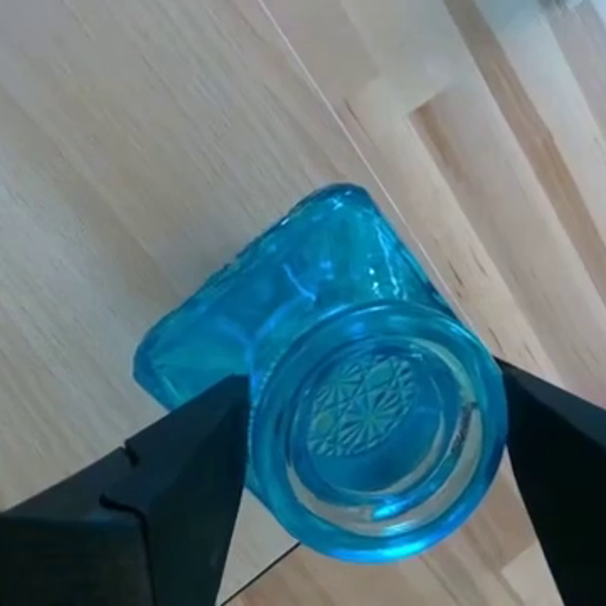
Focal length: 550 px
<question>How far is the blue vase located at <403, 401> from where the fingertips are (centimetres)? Tell me briefly.</question>
<answer>About 0.5 cm straight-line.</answer>
